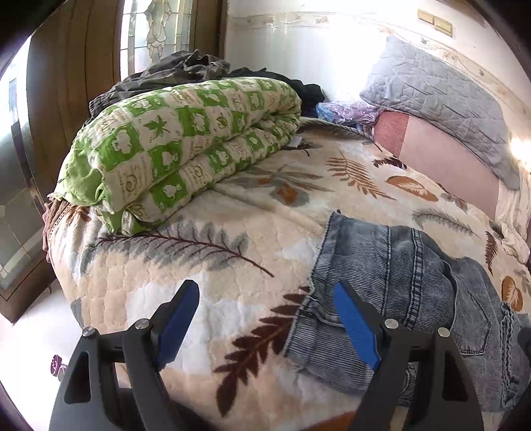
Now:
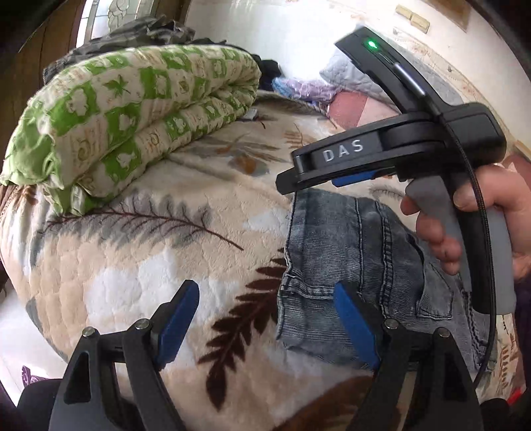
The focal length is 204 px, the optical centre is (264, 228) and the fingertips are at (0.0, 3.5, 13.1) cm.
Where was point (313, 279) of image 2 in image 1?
[332, 307]
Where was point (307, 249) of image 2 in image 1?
[332, 278]
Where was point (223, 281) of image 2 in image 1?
[250, 304]
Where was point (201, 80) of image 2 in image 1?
[239, 113]
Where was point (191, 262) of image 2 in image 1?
[224, 284]
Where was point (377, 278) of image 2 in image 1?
[401, 311]
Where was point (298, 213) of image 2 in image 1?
[329, 242]
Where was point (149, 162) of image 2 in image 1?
[195, 193]
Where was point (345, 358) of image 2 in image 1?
[353, 387]
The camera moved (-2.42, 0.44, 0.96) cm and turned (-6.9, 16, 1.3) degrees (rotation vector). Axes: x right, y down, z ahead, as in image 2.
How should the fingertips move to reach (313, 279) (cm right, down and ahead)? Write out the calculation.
Match in image 1: (332, 307)
Lens distortion: too large to triangulate
Depth by eye ~ 13.7 cm
Right of the camera ~ 3.4 cm
Down from the camera ~ 3.6 cm
From the fingertips = (right, down, depth) - fingertips = (3.4, 3.6, 13.7) - (0.0, 3.5, 13.1) = (3.4, 0.1, 0.6) cm
If I closed now, would that point be between the fingertips? maybe
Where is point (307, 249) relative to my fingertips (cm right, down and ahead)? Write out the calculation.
Match in image 1: (332, 278)
Lens distortion: too large to triangulate
Depth by eye ~ 15.6 cm
Right of the camera = (x - centre x) * depth / focal length = (307 - 264) * 15.6 / 204 = 3.3 cm
Down from the camera = (y - centre y) * depth / focal length = (249 - 228) * 15.6 / 204 = 1.6 cm
From the fingertips = (right, down, depth) - fingertips = (3.3, 1.6, 15.6) - (0.0, 3.5, 13.1) = (3.3, -1.9, 2.5) cm
If I closed now, would that point be between the fingertips? no
